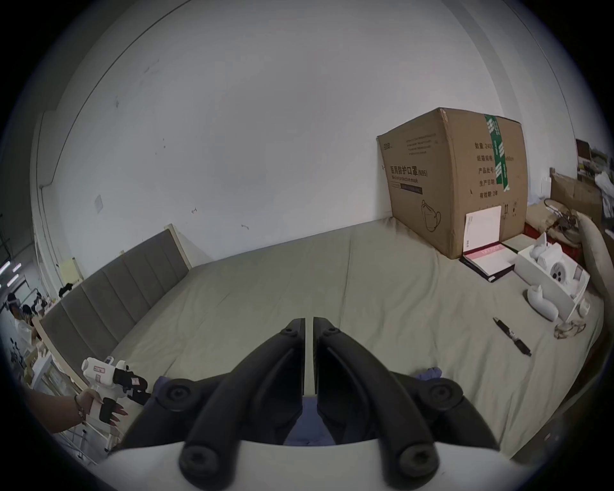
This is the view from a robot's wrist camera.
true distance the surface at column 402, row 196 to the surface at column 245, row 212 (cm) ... 91.0
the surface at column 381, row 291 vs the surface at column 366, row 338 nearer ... surface at column 366, row 338
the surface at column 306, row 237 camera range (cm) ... 109.6
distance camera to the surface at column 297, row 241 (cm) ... 107.7
